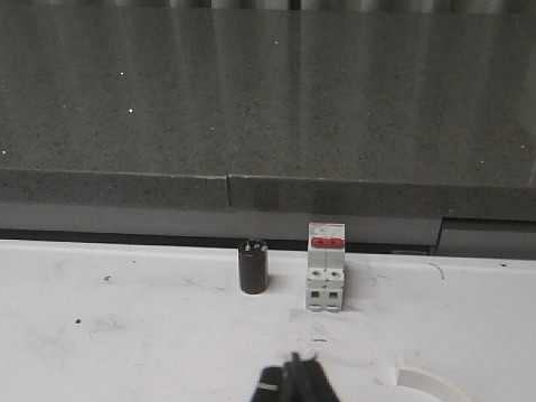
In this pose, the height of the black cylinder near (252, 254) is 52 millimeters.
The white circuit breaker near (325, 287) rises 70 millimeters from the table.
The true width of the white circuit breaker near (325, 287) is 34 millimeters.
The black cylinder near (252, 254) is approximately 28 millimeters in width.
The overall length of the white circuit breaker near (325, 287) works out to 84 millimeters.
